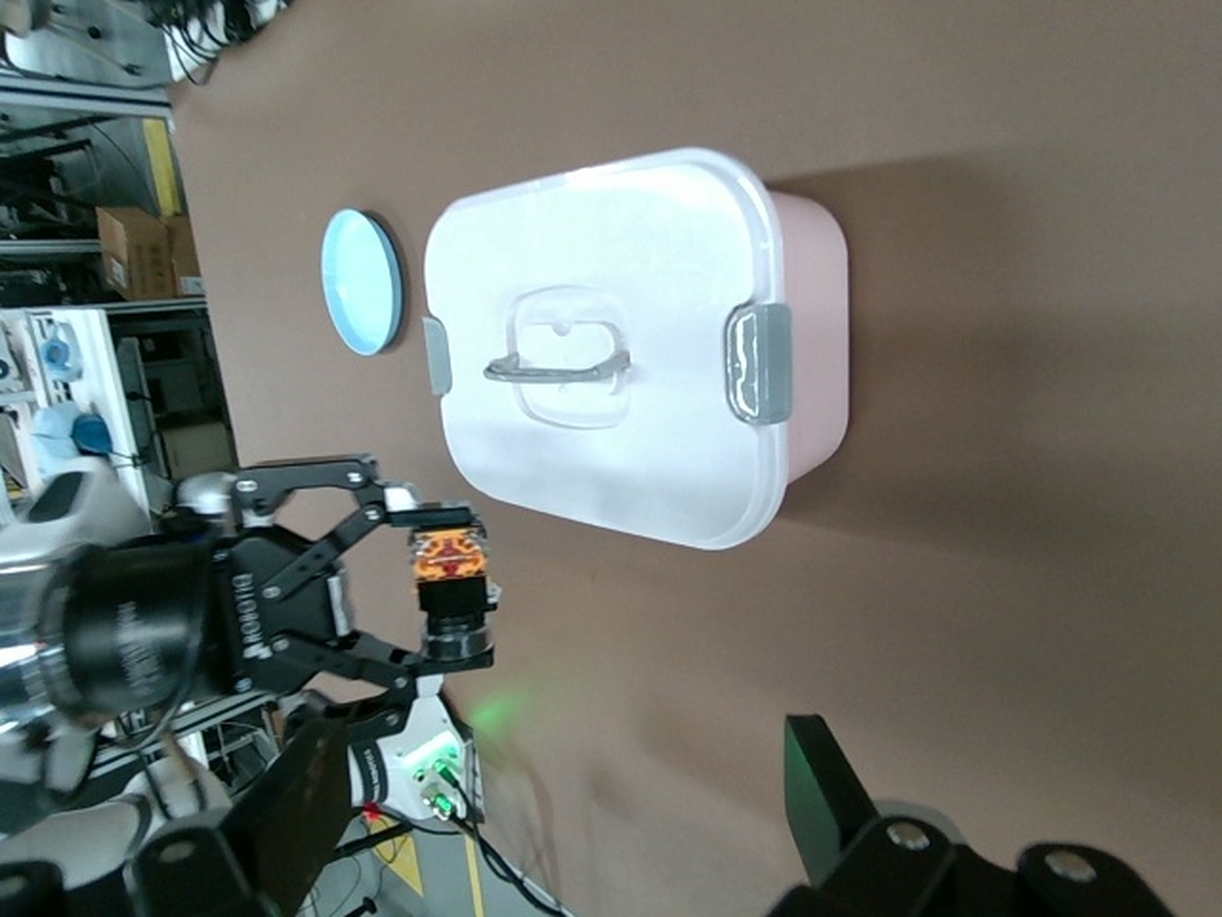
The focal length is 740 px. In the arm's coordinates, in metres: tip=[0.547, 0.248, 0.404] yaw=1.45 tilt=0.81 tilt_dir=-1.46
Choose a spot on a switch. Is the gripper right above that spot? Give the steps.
Switch: at (449, 574)
Going straight down, the gripper lands at: (1075, 422)
Error right in the image ≈ -0.194 m
Error up in the image ≈ -0.054 m
Image right, in the arm's axes = (cos(yaw), sin(yaw)) = (cos(1.45), sin(1.45)) = (0.121, 0.993)
Image up, in the arm's axes = (-sin(yaw), cos(yaw)) = (-0.993, 0.121)
Move = error right × image right + error up × image up = -0.194 × (0.121, 0.993) + (-0.054) × (-0.993, 0.121) = (0.030, -0.199) m
Target = tip + move = (0.547, 0.248) + (0.030, -0.199) = (0.577, 0.049) m
Distance to move = √(0.030² + (-0.199)²) = 0.201 m
Lined up (within 0.02 m)? 0.201 ≥ 0.02, so no
